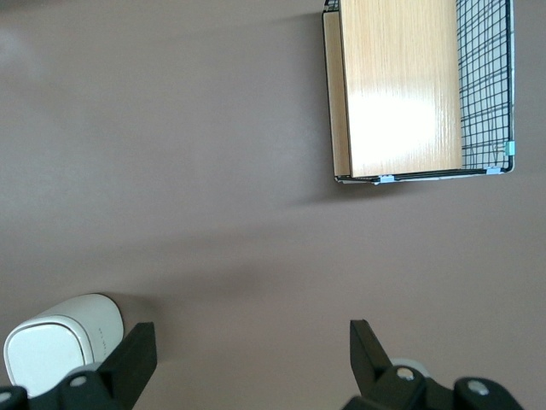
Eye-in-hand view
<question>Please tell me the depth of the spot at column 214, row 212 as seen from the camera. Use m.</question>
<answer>0.618 m.</answer>
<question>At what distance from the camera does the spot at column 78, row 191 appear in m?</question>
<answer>0.616 m.</answer>
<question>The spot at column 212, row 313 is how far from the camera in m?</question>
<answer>0.635 m.</answer>
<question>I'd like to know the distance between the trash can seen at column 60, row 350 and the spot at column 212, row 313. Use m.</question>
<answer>0.249 m.</answer>
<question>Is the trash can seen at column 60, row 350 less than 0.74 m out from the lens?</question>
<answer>Yes.</answer>
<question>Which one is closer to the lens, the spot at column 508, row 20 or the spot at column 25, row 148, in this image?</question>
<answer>The spot at column 508, row 20.</answer>
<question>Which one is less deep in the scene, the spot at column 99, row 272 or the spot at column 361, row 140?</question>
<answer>The spot at column 361, row 140.</answer>
